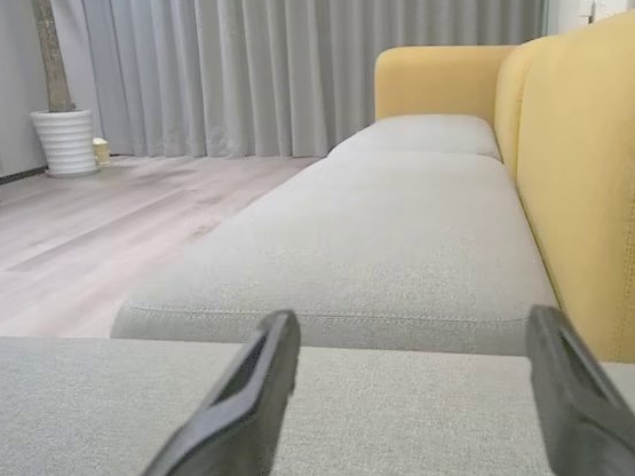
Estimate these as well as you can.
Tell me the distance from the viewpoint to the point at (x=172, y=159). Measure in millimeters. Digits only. 4051
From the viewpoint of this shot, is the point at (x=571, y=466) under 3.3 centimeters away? No
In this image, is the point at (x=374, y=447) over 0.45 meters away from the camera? No
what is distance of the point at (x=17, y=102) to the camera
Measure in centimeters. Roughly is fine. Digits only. 347
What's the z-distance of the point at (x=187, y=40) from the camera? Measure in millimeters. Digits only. 3941
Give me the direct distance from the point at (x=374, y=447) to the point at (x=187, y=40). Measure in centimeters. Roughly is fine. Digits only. 397
